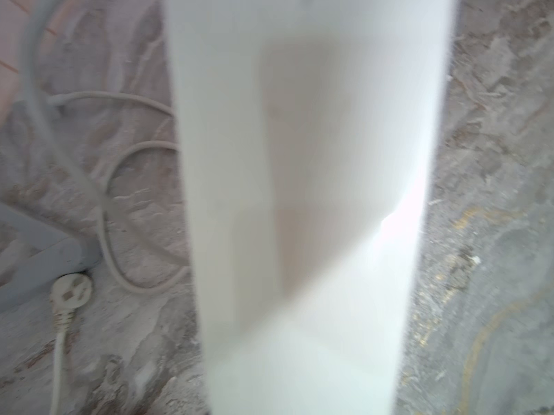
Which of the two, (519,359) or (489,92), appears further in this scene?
(489,92)

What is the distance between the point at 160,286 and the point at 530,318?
0.37 meters

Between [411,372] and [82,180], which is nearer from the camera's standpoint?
[411,372]

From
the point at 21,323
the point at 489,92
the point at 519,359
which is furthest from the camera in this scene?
the point at 21,323

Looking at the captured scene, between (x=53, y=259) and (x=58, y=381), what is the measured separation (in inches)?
4.87

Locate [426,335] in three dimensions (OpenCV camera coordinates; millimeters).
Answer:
(147, 118, 218)

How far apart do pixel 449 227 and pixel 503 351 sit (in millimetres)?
118

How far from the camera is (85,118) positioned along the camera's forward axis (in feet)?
0.98

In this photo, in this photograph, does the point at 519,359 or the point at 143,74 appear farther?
the point at 143,74

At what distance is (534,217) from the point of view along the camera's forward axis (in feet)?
0.71

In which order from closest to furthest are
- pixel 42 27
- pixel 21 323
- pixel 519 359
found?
pixel 519 359 < pixel 21 323 < pixel 42 27

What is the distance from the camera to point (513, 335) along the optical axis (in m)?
0.21

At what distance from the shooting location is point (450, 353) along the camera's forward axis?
0.699ft

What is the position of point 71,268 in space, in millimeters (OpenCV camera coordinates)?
(-216, 60, 257)

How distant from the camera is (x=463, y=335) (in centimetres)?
21.3

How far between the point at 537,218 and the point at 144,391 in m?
0.43

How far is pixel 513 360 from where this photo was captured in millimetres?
205

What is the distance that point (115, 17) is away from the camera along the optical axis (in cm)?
31.1

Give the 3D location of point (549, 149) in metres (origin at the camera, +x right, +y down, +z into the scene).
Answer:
(0.279, -0.056, 0.224)

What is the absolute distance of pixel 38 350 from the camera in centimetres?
26.7

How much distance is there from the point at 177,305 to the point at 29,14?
1.267ft

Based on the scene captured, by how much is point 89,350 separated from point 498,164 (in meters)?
0.47

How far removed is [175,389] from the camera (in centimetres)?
24.3
